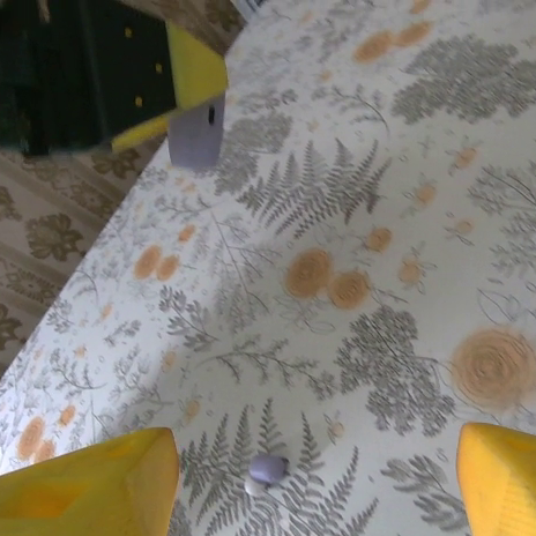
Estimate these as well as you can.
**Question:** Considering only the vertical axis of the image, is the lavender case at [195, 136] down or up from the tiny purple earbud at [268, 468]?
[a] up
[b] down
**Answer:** [a]

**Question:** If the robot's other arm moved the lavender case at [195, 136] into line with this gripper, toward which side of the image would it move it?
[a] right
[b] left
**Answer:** [a]

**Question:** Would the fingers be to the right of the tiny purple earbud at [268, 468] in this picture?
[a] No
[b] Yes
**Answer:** [b]

